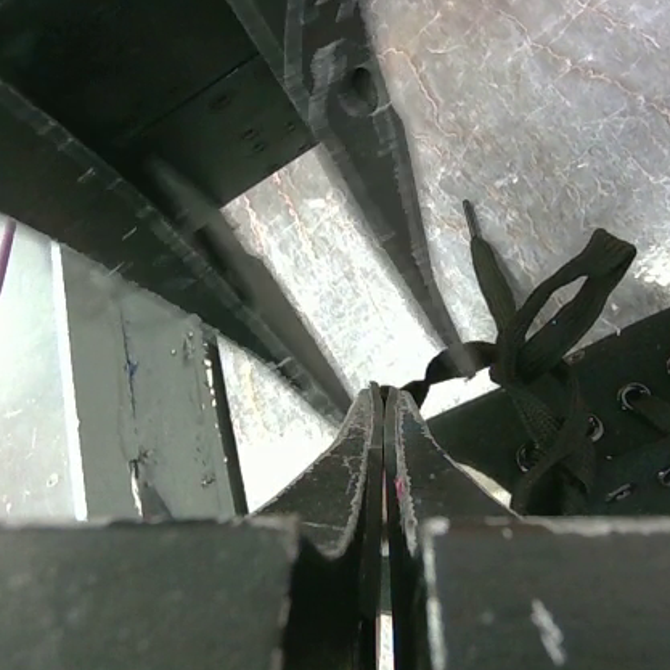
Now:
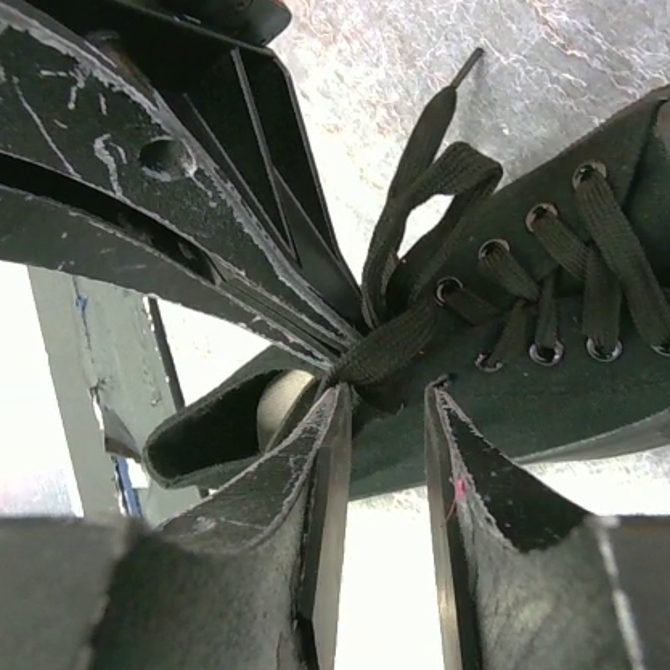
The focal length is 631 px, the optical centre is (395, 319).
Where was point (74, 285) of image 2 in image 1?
[124, 345]
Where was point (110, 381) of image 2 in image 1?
[153, 455]
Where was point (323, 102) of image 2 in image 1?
[446, 197]
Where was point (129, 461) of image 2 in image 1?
hidden
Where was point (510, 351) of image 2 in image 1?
out of view
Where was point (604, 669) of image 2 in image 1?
on the gripper
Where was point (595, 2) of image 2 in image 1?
out of view
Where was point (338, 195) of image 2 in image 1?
[456, 289]
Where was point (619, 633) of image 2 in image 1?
on the gripper
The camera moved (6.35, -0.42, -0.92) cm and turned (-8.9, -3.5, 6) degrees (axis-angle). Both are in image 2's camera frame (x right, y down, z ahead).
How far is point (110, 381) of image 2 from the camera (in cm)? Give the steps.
Match in image 1: (153, 455)
Lens distortion: small
With the camera's turn undone = (153, 455) rotated by (8.9, 3.5, -6) degrees = (211, 375)
Disparity in x = 211 − 110 = 101 px
Pixels from centre = 211 − 395 = -184 px
Depth = (focal length × move right − pixels from centre × move ahead) ÷ disparity = (631 × 6.35 − (-184) × (-0.92)) ÷ 101 = (4006.85 − 169.28) ÷ 101 = 3837.57 ÷ 101 = 38.0 cm
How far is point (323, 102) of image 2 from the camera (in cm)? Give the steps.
Match in image 1: (446, 197)
Lens distortion: small
With the camera's turn undone = (446, 197) rotated by (8.9, 3.5, -6) degrees = (469, 83)
Disparity in x = 469 − 323 = 146 px
Pixels from centre = 469 − 395 = 74 px
Depth = (focal length × move right − pixels from centre × move ahead) ÷ disparity = (631 × 6.35 − 74 × (-0.92)) ÷ 146 = (4006.85 − (-68.08)) ÷ 146 = 4074.93 ÷ 146 = 27.9 cm
